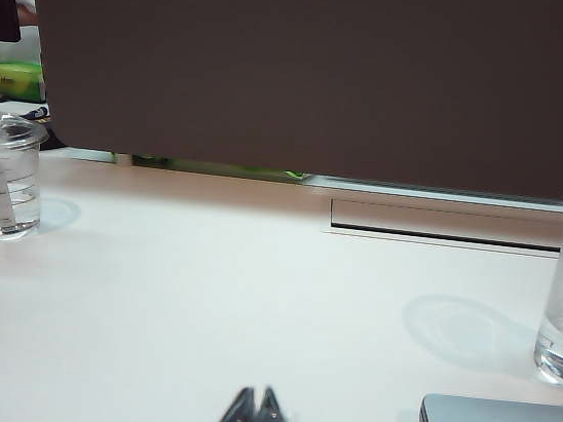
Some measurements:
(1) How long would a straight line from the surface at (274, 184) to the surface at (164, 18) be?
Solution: 262 mm
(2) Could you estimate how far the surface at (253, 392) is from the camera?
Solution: 322 mm
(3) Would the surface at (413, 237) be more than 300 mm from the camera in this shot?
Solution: yes
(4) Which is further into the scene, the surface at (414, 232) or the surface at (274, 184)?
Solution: the surface at (274, 184)
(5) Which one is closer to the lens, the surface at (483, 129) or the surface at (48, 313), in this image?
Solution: the surface at (48, 313)
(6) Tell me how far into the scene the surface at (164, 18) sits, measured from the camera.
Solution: 621 mm
